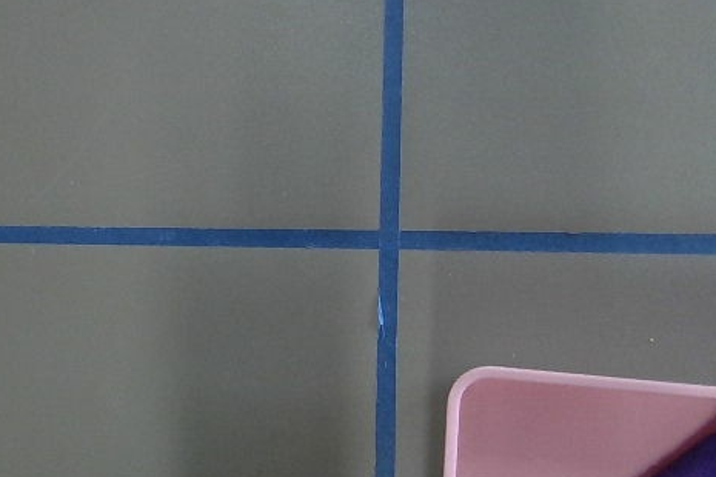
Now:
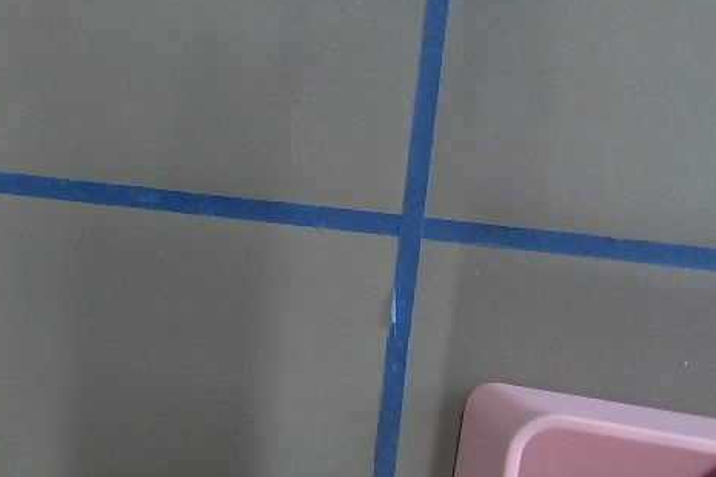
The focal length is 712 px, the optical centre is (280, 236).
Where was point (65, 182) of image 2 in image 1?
[98, 229]
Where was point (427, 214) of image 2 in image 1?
[401, 228]
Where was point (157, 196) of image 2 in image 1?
[173, 233]
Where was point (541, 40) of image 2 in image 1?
[485, 71]
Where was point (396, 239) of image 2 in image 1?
[377, 251]
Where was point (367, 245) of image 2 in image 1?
[352, 259]
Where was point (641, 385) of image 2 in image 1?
[612, 363]
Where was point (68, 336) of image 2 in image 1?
[107, 358]
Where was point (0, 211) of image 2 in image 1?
[48, 258]
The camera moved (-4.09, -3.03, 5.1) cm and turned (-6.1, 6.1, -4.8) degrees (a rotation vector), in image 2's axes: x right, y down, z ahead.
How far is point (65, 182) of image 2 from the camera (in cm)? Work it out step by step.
Same point in image 1: (98, 229)
Lens distortion: small
Without the rotation = (98, 229) rotated by (6.1, -6.1, 4.8) degrees = (17, 132)
Shift in y = 132 - 182 = -50 px
Pixels from centre = 132 - 236 = -104 px
Depth = (focal length * move down - pixels from centre * move ahead) / shift = (712 * (-3.03) - (-104) * 5.1) / (-50) = (-2157.36 - (-530.4)) / (-50) = -1626.96 / (-50) = 32.5 cm
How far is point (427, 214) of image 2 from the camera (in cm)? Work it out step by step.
Same point in image 1: (401, 228)
Lens distortion: small
Without the rotation = (401, 228) rotated by (6.1, -6.1, 4.8) degrees = (328, 159)
Shift in x = 328 - 427 = -99 px
Pixels from centre = 328 - 280 = 48 px
Depth = (focal length * move right - pixels from centre * move ahead) / shift = (712 * (-4.09) - 48 * 5.1) / (-99) = (-2912.08 - 244.8) / (-99) = -3156.88 / (-99) = 31.9 cm
